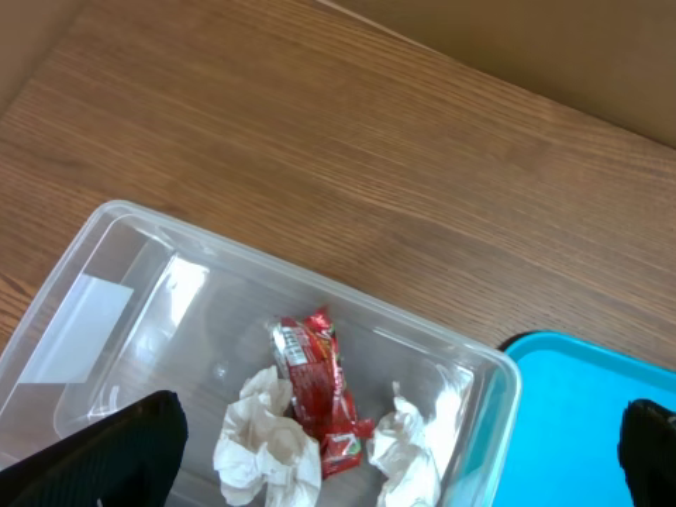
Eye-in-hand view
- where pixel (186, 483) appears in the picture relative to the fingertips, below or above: below
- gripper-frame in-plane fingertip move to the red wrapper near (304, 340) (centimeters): 7.8 to the left and 14.5 down
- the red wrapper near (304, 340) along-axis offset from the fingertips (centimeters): 22.1
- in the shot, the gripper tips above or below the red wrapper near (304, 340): below
